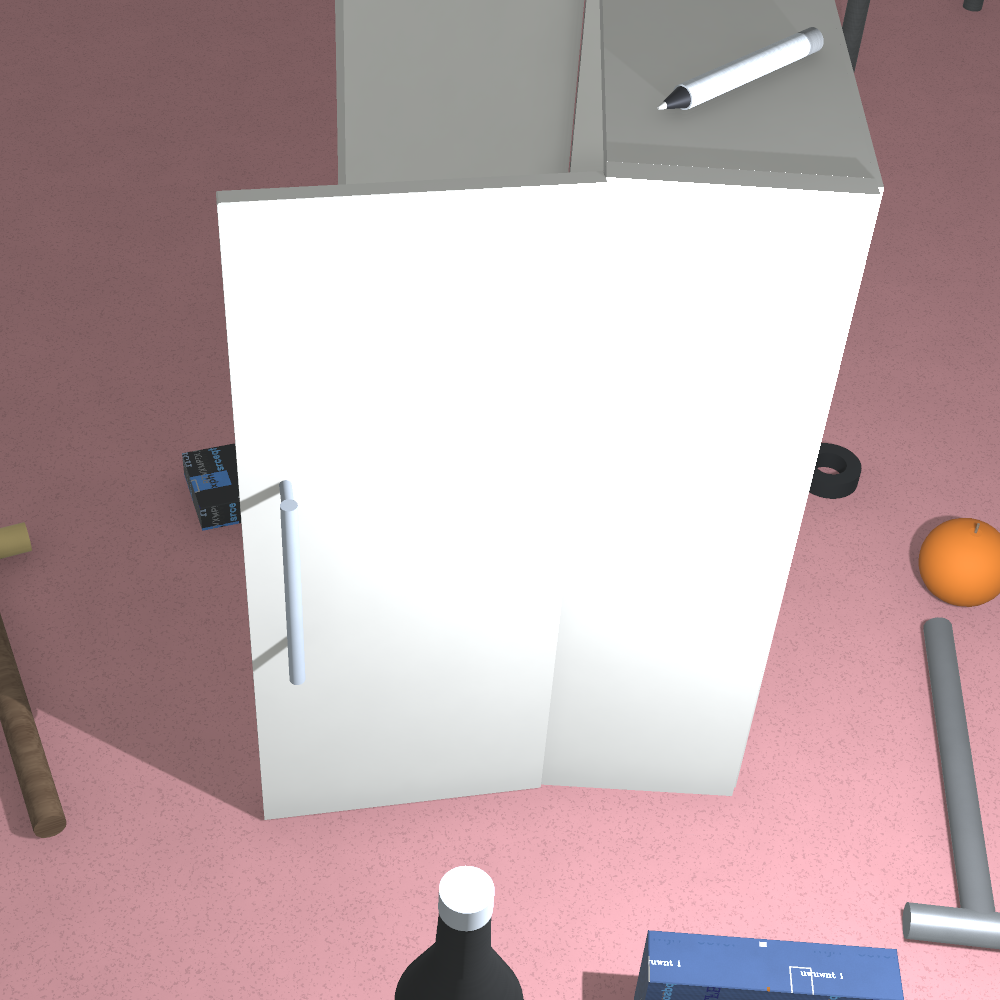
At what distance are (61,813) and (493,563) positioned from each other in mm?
401

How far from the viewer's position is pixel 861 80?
219.4 cm

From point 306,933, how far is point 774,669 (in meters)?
0.469

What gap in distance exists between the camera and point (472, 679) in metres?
1.180

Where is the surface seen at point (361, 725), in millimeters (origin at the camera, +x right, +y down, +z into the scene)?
(-103, 167, 1193)

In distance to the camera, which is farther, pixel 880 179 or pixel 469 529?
pixel 469 529

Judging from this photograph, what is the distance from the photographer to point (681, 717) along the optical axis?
123.0 centimetres

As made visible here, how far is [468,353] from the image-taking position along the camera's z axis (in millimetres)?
974

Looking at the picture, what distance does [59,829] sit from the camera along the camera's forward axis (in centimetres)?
122.8

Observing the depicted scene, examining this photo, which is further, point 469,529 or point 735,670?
point 735,670

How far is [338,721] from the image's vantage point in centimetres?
118.5

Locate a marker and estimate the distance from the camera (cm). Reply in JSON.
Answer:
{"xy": [744, 70], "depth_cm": 98.9}

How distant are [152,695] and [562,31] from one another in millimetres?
645

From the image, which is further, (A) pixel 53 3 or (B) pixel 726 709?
(A) pixel 53 3

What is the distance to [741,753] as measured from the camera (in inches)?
49.47

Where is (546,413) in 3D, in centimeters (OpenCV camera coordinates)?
(2.9, -5.5, 101.8)

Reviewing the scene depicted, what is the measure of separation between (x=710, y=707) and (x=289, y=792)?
0.327 meters

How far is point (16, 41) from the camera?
2.149 meters
